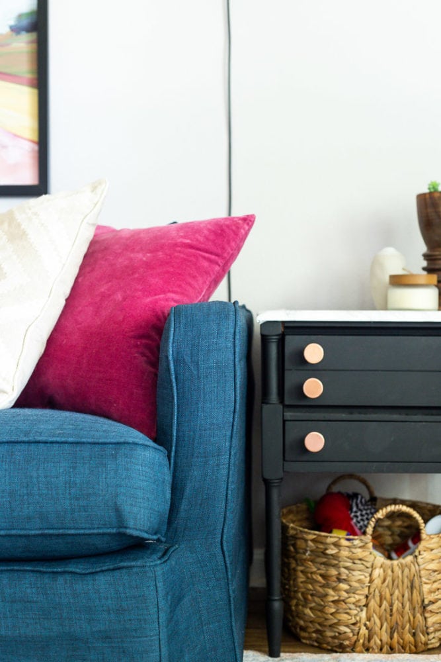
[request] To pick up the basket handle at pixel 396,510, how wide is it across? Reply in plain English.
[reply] Probably around 0.11 m.
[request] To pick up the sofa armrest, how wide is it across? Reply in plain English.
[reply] Probably around 0.16 m.
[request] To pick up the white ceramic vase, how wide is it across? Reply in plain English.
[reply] Probably around 0.08 m.
